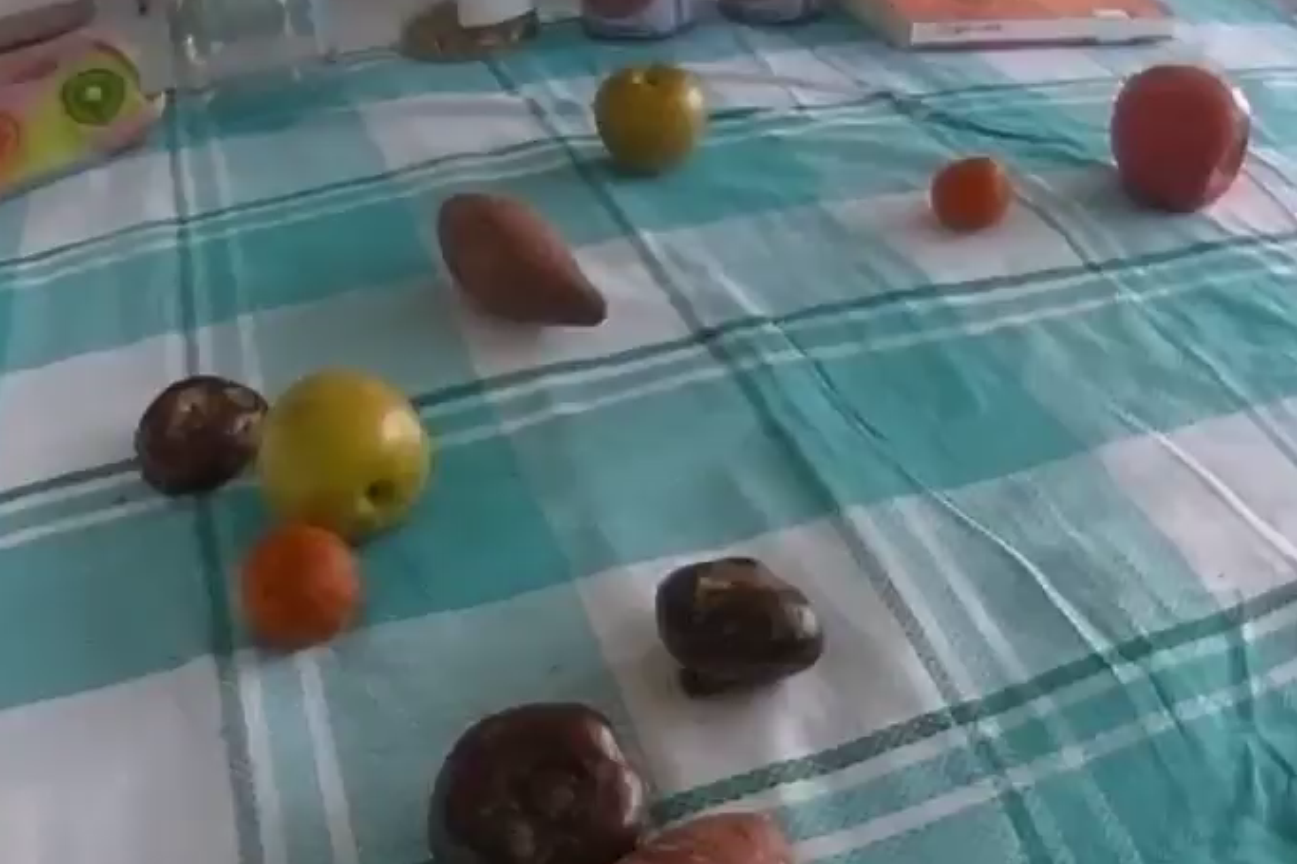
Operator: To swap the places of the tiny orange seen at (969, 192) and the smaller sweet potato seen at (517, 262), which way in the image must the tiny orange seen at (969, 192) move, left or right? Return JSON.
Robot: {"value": "left"}
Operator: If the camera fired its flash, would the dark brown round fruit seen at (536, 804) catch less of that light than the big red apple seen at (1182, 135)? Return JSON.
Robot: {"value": "no"}
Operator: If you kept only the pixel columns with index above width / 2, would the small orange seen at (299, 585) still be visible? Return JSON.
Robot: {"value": "no"}
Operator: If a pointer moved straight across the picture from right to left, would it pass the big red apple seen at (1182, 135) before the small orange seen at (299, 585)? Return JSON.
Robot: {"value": "yes"}
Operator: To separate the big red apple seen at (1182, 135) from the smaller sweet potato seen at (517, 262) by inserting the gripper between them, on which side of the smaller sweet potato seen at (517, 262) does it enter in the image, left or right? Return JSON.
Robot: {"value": "right"}
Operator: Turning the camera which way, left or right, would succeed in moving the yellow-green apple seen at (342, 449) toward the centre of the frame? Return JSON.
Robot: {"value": "left"}
